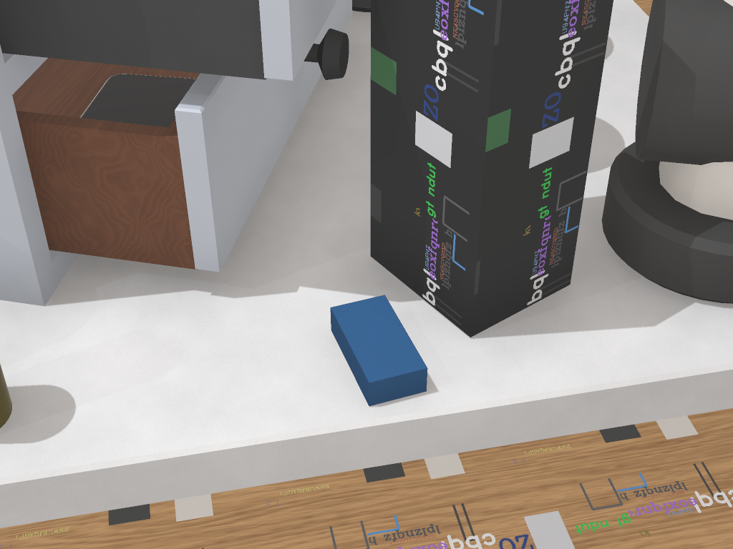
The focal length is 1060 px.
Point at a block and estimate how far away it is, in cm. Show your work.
Location: (378, 350)
Opposite edges: (349, 364), (408, 334)
Size in the image = sqrt((408 - 349)**2 + (364 - 334)**2) = 66 px
True size ~ 2.9 cm
Distance from the camera = focal length * true size / size in the image = 1060 * 2.9 / 66 = 46.6 cm
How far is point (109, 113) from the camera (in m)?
0.60
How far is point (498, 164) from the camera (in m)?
0.43
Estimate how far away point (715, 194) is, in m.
0.50
